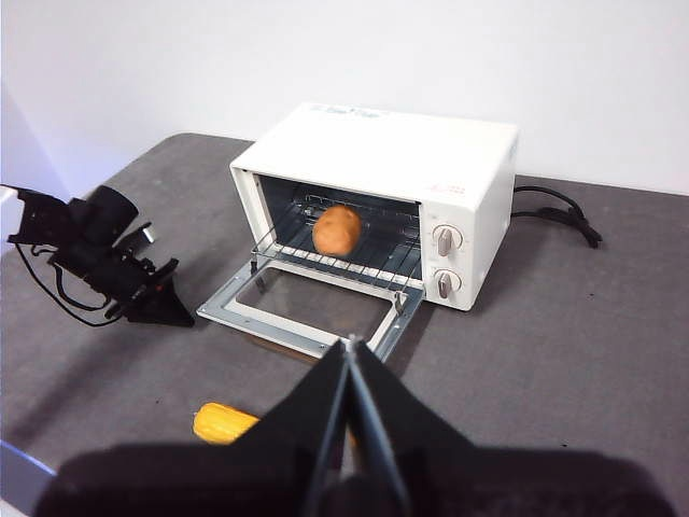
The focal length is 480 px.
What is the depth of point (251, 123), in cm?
114.0
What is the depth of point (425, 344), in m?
0.669
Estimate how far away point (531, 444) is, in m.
0.549
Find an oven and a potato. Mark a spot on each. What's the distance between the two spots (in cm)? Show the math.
Oven: at (409, 151), depth ≈ 65.9 cm
Potato: at (336, 228), depth ≈ 68.2 cm
Offset in the image plane ≈ 14.4 cm
Depth offset = 68.2 - 65.9 = 2.3 cm
Distance = √(offset in the image plane² + depth offset²) = √(14.4² + 2.3²) = 14.6 cm
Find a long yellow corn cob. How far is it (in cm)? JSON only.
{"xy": [221, 423], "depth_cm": 56.5}
